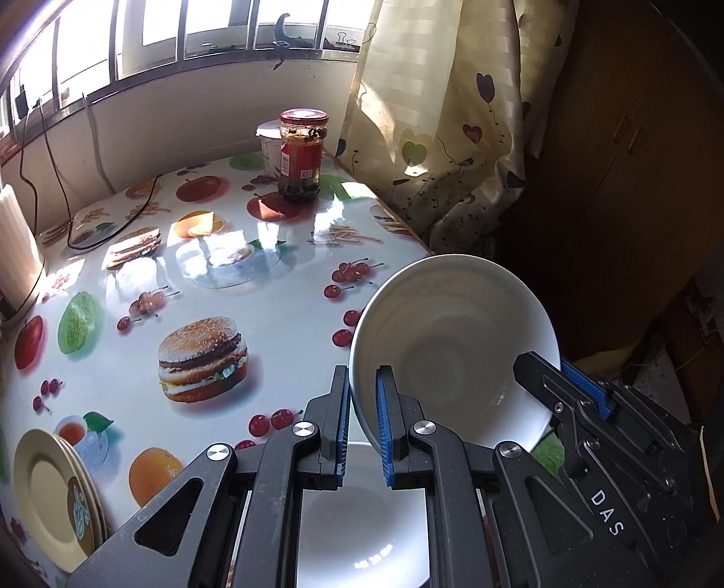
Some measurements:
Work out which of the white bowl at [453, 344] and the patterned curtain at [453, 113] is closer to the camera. The nearer one is the white bowl.
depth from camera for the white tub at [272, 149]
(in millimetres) I'd say 371 millimetres.
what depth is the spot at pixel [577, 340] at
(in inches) Approximately 29.0 inches.
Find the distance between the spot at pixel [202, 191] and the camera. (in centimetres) That's 37.9 centimetres.
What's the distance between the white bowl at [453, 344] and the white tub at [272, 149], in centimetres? 39.0 centimetres or so.
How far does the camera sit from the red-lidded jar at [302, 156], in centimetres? I'd estimate 32.7 centimetres.
